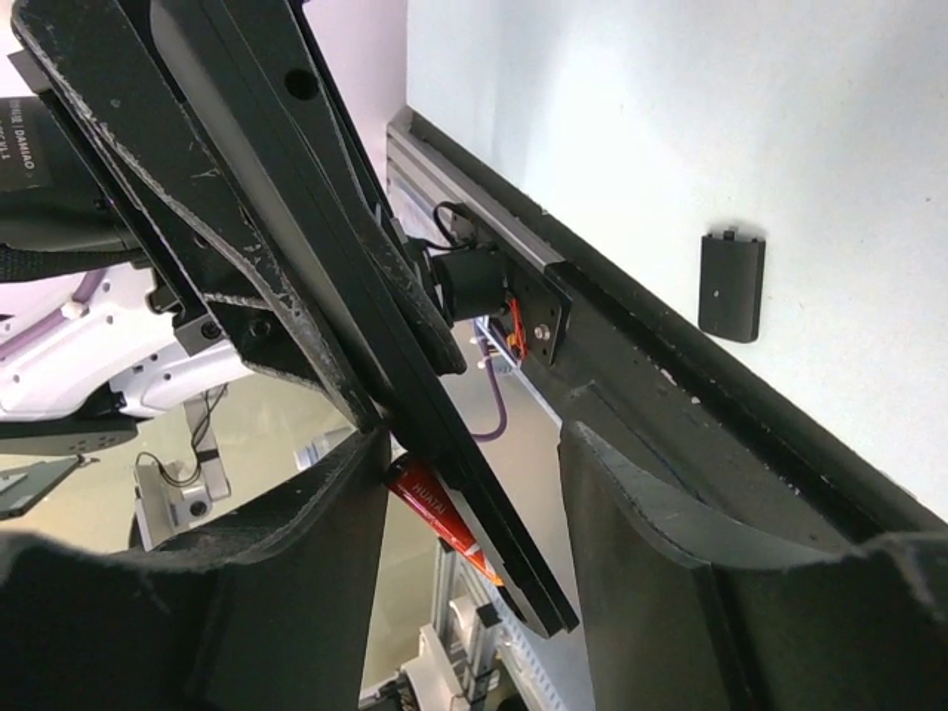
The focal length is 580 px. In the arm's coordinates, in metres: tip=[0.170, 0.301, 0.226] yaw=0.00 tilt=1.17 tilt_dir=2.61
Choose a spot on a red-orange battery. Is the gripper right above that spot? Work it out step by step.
Red-orange battery: pixel (439, 513)
Going straight down, the gripper lands at: (937, 308)
Offset right in the image: about 0.014 m (as if seen from straight overhead; perspective puts the point's pixel left of the landing spot)
Offset up in the image: about -0.013 m
Image right, in the arm's axes = (cos(yaw), sin(yaw)) = (cos(0.00), sin(0.00)) = (1.000, 0.000)
Image up, in the arm's axes = (-sin(yaw), cos(yaw)) = (0.000, 1.000)
Move = offset right * image right + offset up * image up = 0.014 * (1.000, 0.000) + (-0.013) * (0.000, 1.000) = (0.014, -0.013) m
Goal = tip + move = (0.170, 0.301) + (0.014, -0.013) = (0.184, 0.288) m
Length of the move = sqrt(0.014^2 + (-0.013)^2) = 0.019 m
Lined up (within 0.02 m)? 0.019 < 0.02, so yes
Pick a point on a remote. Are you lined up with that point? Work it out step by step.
Remote: pixel (354, 311)
Going straight down, the gripper lands at: (937, 308)
Offset right in the image: about 0.015 m (as if seen from straight overhead; perspective puts the point's pixel left of the landing spot)
Offset up in the image: about 0.040 m
Image right, in the arm's axes = (cos(yaw), sin(yaw)) = (cos(0.00), sin(0.00)) = (1.000, 0.000)
Image up, in the arm's axes = (-sin(yaw), cos(yaw)) = (0.000, 1.000)
Move = offset right * image right + offset up * image up = 0.015 * (1.000, 0.000) + 0.040 * (0.000, 1.000) = (0.015, 0.040) m
Goal = tip + move = (0.170, 0.301) + (0.015, 0.040) = (0.185, 0.341) m
Length of the move = sqrt(0.015^2 + 0.040^2) = 0.043 m
Lined up (within 0.02 m)? 0.043 >= 0.02, so no
